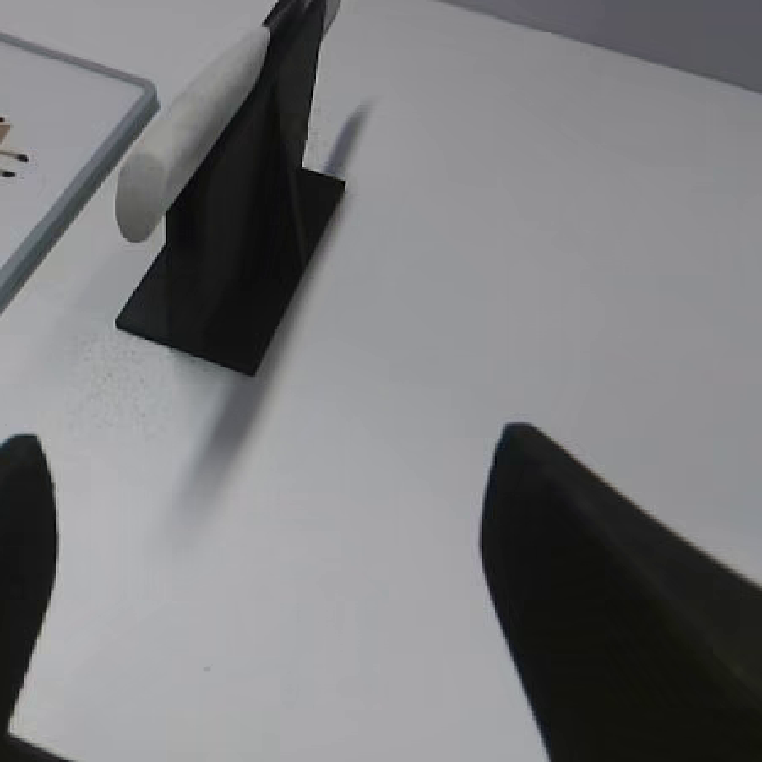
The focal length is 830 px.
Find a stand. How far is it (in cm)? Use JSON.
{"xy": [237, 239], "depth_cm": 40.1}
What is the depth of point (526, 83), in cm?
57.9
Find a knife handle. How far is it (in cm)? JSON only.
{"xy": [188, 137], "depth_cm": 30.2}
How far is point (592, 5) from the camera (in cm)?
59.9
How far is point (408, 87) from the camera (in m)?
0.565
